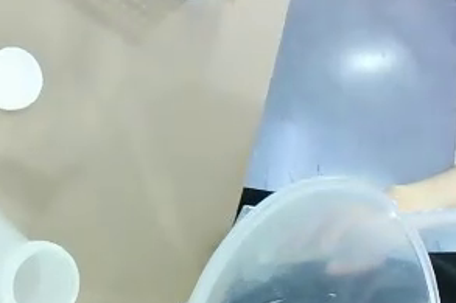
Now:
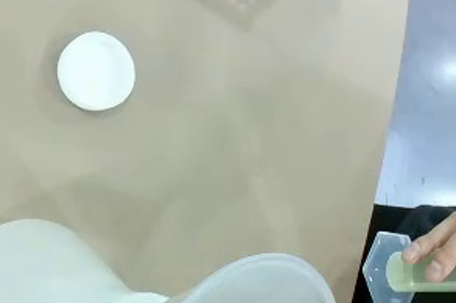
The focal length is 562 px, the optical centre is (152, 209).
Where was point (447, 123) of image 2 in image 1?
[346, 114]
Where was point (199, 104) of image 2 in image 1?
[93, 105]
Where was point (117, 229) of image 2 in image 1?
[25, 203]
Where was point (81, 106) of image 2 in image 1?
out of view
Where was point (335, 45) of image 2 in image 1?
[213, 55]
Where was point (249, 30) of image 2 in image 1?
[138, 43]
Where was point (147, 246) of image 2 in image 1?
[48, 217]
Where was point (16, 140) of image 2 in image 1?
out of view
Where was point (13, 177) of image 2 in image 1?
out of view
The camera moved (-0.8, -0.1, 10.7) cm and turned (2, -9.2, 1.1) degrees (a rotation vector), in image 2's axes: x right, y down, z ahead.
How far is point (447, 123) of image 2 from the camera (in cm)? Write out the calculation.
Same point in image 1: (346, 114)
Lens distortion: too large to triangulate
Estimated depth ~ 208.8 cm
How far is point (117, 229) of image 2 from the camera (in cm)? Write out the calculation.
Same point in image 1: (25, 203)
Lens distortion: small
Corrected for the turn = (25, 203) rotated by (-2, 9.2, -1.1) degrees = (117, 224)
Shift in y = 224 - 229 = -5 px, too small to triangulate
Estimated depth ~ 38.6 cm
